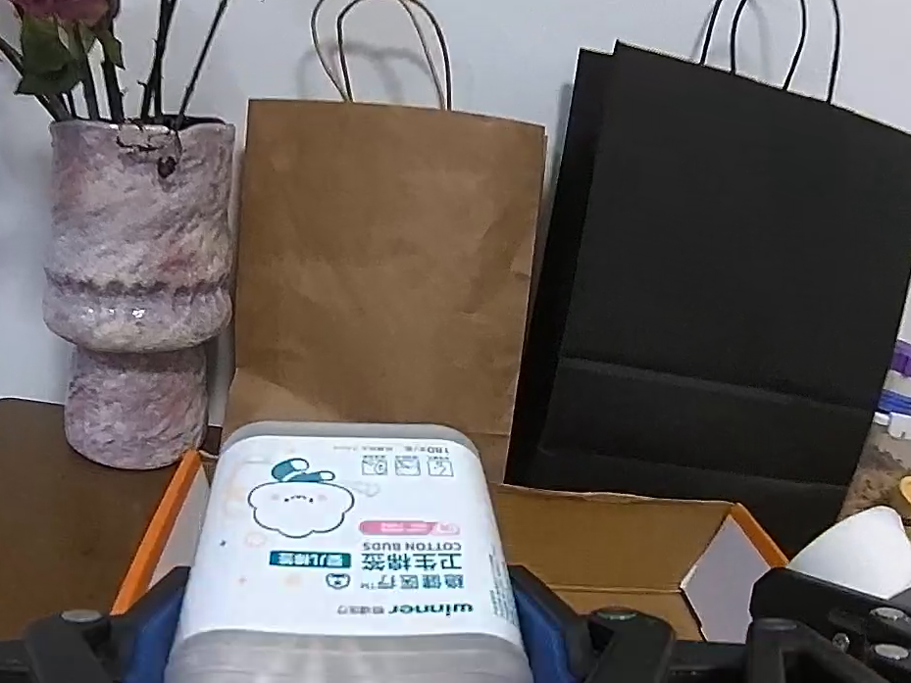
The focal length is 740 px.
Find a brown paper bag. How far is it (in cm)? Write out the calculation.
Pixel: (385, 221)
Edges: (242, 207), (533, 243)
Span in the image = sqrt((533 - 242)^2 + (243 - 207)^2) = 293 px
Actual span ≈ 19.9 cm
Distance = focal length * actual span / span in the image = 740 * 19.9 / 293 = 50.3 cm
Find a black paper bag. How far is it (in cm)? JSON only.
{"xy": [734, 225], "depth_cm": 40.0}
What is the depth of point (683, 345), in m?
0.43
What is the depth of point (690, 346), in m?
0.43
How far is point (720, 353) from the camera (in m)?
0.43
